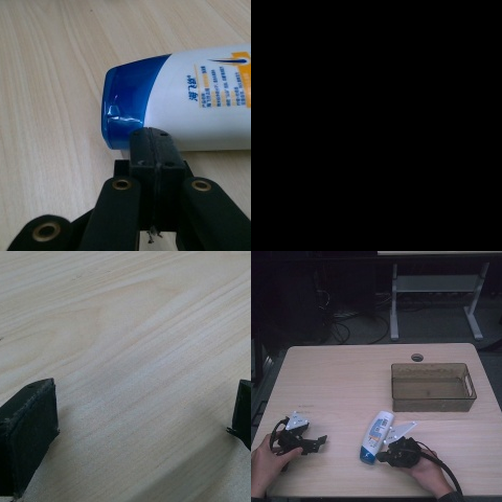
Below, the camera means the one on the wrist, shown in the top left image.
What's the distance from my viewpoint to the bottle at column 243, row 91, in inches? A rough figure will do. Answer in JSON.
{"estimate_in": 4}
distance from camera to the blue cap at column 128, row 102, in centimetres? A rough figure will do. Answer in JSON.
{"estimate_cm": 12}
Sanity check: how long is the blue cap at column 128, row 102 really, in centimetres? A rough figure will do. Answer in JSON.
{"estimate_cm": 5}
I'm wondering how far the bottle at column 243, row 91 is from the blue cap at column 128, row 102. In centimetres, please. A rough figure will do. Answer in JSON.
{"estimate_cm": 5}
